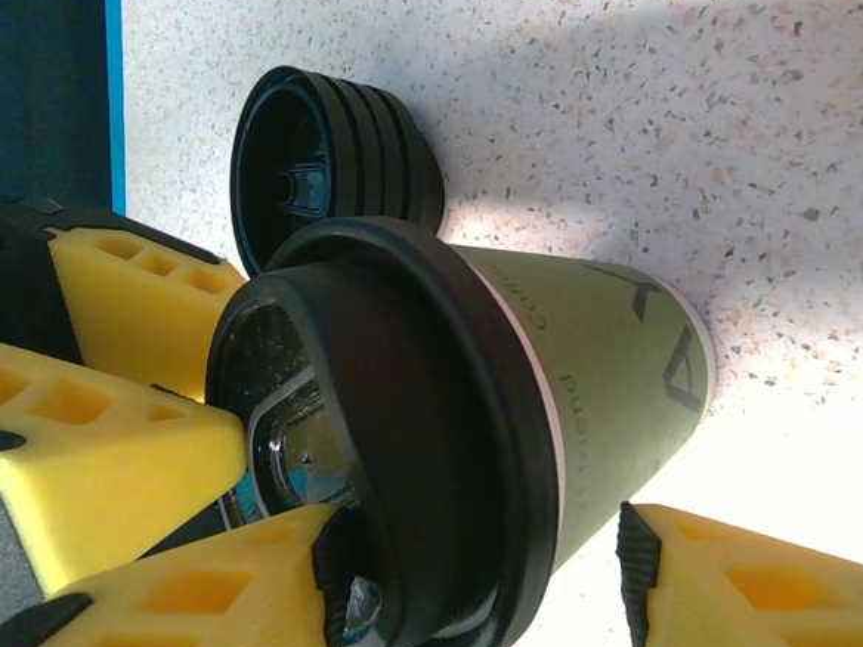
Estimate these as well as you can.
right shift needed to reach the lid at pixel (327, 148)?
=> no
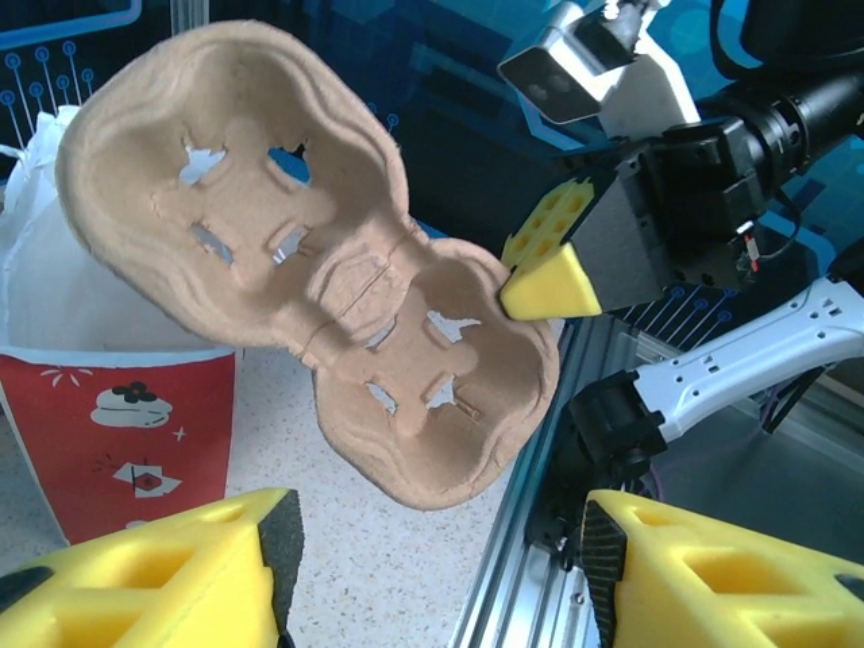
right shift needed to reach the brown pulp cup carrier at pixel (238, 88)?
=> no
